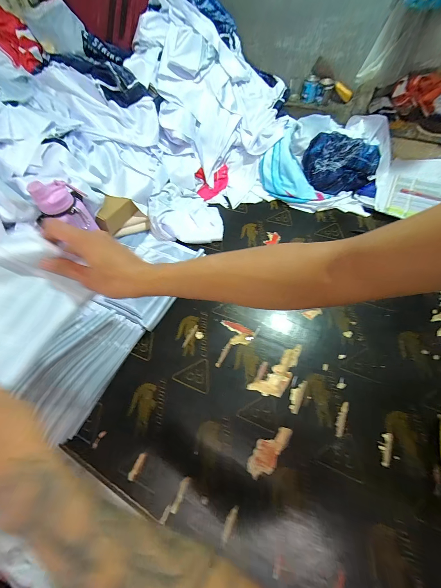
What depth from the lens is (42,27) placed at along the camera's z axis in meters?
0.705

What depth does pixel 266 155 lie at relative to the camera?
86.4 cm

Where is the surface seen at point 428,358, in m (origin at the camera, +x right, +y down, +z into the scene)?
(0.471, 0.146, 0.531)

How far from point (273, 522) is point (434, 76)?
123.2 cm

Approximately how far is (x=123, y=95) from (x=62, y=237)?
2.285ft

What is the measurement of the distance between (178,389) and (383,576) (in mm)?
453

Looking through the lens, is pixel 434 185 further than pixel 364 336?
Yes

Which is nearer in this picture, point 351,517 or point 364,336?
point 351,517

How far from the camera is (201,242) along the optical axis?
774mm

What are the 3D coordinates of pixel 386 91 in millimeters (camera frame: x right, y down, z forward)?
(535, -654, 756)

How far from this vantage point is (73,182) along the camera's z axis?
0.576 metres

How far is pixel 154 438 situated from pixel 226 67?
1.129m

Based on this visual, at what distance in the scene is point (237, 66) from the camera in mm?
821

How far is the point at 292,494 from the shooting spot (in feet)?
1.416

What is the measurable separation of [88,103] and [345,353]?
984mm

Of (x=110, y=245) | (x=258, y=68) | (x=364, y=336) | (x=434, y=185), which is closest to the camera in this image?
(x=110, y=245)

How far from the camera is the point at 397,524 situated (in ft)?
1.311

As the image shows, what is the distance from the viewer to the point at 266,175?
87.6 centimetres

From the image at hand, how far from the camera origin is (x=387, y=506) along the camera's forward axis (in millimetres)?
413

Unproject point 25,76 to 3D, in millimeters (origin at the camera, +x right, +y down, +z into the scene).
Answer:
(-550, -614, 662)

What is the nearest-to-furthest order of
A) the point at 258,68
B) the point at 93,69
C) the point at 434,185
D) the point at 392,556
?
the point at 392,556, the point at 93,69, the point at 434,185, the point at 258,68

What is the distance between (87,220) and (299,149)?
2.317ft

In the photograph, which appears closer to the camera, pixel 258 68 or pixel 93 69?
pixel 93 69
